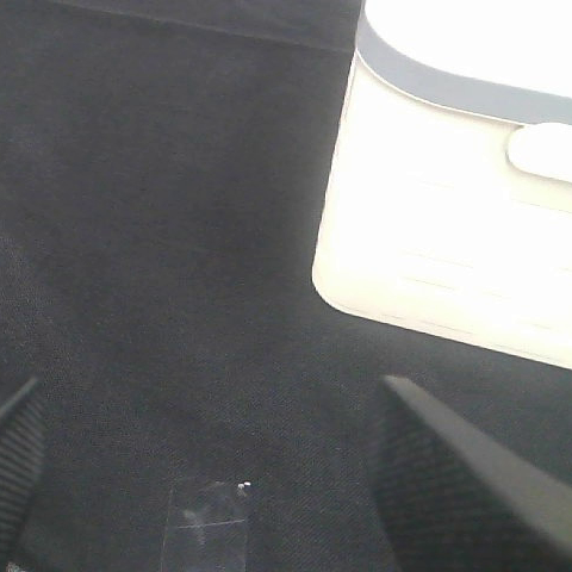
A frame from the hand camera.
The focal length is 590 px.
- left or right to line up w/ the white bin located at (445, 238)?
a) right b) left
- a
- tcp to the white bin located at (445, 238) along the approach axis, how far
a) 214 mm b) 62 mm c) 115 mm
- a
